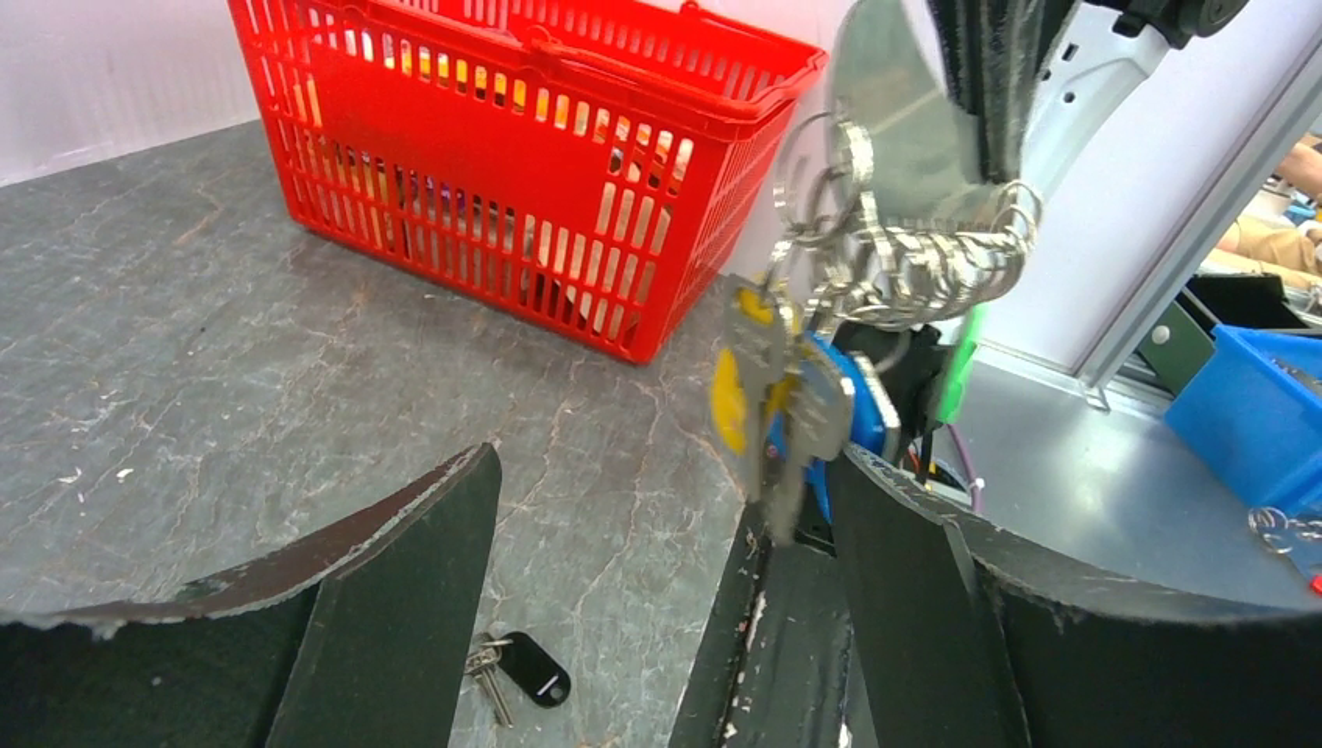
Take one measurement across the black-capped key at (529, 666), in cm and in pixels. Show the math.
Actual size ≈ 4.7 cm
Opposite edges: (501, 638), (564, 700)
Apparent size = √((564 - 501)² + (700 - 638)²) = 88 px
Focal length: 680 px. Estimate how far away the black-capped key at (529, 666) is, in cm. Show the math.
Distance = focal length · actual size / apparent size = 680 · 4.7 / 88 = 36.3 cm
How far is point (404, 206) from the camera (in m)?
0.570
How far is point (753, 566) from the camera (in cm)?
44.9
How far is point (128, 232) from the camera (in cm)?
57.7
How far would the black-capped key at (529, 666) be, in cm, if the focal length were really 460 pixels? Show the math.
Distance = focal length · actual size / apparent size = 460 · 4.7 / 88 = 24.6 cm
